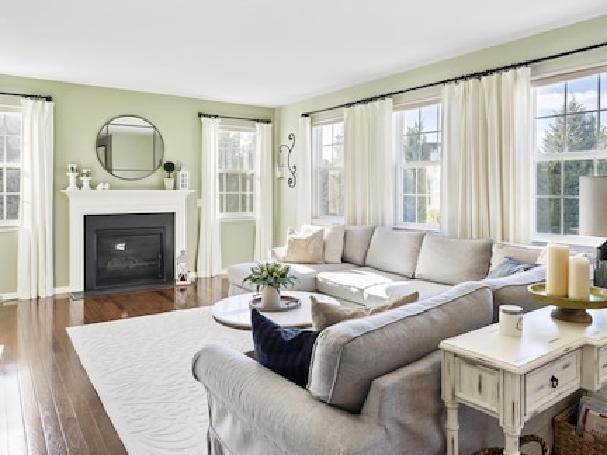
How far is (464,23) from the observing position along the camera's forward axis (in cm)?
350

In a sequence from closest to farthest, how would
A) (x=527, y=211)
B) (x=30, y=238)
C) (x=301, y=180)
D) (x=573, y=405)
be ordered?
(x=573, y=405), (x=527, y=211), (x=30, y=238), (x=301, y=180)

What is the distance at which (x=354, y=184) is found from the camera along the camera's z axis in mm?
5557

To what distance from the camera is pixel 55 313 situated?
5.04 meters

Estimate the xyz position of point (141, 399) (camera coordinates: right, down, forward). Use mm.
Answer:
(-1014, 1078, 3034)

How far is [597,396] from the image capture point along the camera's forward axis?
214cm

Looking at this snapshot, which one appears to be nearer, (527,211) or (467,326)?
(467,326)

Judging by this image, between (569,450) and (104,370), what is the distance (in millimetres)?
3024

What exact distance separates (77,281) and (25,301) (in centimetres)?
56

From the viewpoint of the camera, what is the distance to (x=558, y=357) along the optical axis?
1580mm

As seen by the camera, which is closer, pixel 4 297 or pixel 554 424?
pixel 554 424

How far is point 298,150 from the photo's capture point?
672 cm

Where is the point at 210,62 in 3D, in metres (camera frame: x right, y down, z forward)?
(-0.97, -1.73, 4.75)

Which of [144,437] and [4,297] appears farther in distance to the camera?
[4,297]

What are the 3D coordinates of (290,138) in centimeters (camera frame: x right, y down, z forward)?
(-19, -137, 695)

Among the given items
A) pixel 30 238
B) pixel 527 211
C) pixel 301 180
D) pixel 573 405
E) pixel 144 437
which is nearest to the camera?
pixel 573 405

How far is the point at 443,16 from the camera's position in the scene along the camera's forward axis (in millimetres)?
3362

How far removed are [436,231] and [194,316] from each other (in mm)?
2647

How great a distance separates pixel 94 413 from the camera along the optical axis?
9.51 ft

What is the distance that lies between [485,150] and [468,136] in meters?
0.22

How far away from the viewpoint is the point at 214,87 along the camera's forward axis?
19.4ft

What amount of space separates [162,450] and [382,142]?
378 centimetres

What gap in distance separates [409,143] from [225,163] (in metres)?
3.02
